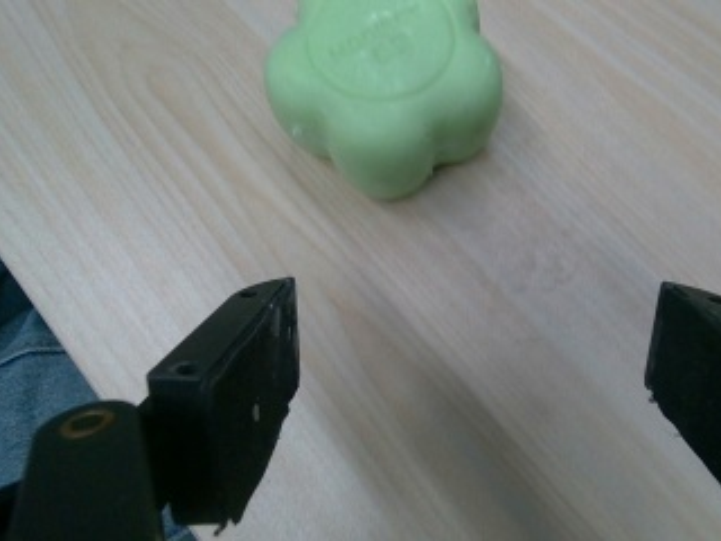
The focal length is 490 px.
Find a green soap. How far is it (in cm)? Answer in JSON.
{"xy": [386, 86], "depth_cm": 12.4}
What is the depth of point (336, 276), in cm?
14.8
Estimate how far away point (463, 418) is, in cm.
13.8
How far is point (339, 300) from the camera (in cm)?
14.6
